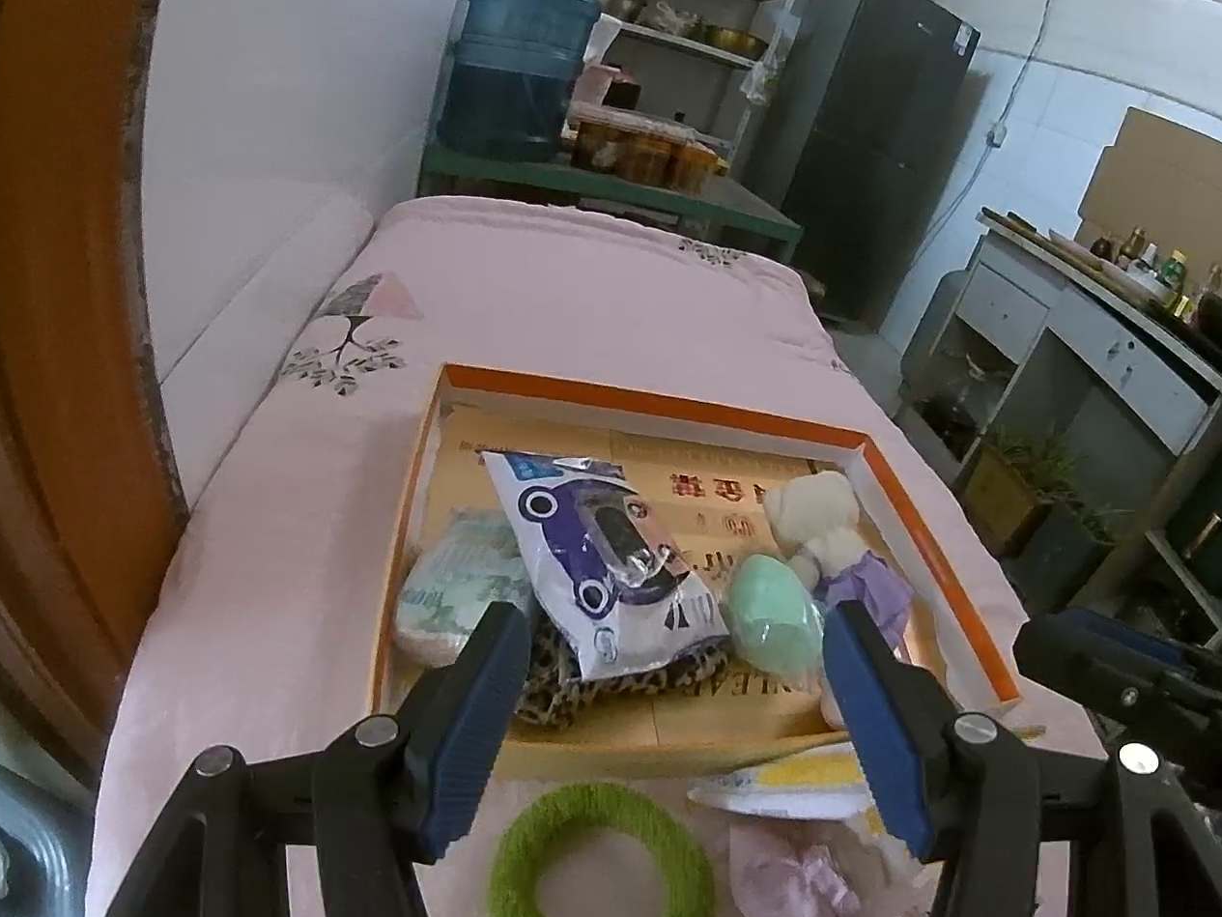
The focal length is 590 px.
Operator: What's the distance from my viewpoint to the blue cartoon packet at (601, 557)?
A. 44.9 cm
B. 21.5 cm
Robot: B
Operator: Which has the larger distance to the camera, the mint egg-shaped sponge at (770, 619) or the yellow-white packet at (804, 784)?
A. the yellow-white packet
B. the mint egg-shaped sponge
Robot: B
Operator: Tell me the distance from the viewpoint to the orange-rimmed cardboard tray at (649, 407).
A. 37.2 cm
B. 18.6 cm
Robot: A
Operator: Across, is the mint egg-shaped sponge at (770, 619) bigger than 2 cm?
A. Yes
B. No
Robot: A
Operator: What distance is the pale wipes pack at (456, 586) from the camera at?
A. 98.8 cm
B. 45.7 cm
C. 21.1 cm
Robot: C
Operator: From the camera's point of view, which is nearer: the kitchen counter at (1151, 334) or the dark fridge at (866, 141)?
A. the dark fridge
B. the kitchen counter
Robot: B
